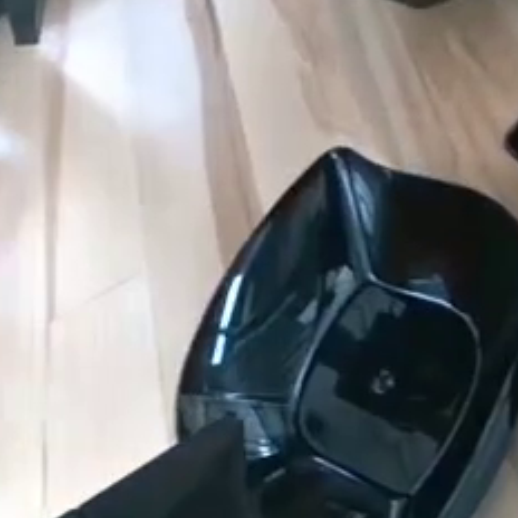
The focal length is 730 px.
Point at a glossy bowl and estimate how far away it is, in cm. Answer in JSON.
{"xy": [369, 302], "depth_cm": 15.9}
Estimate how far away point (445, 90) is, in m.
0.202
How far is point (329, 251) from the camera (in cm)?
16.5
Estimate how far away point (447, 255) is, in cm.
15.8
